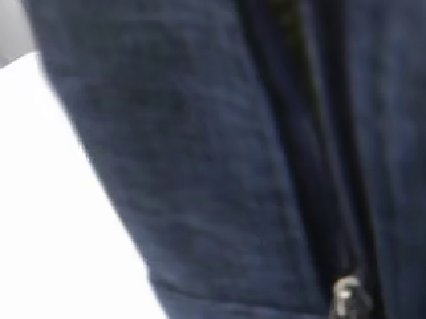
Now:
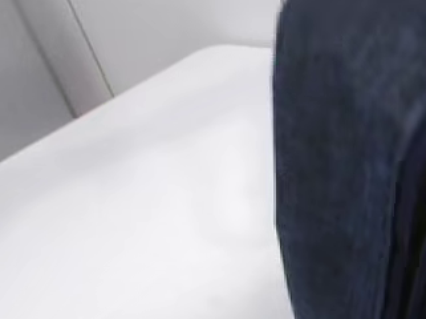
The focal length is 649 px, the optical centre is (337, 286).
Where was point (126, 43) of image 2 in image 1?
out of view
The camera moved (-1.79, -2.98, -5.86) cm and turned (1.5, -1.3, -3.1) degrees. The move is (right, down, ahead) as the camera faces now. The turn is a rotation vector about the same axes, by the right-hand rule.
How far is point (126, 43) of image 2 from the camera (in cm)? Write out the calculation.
In image 1: out of view, so can't triangulate
Estimated depth ≈ 85.2 cm
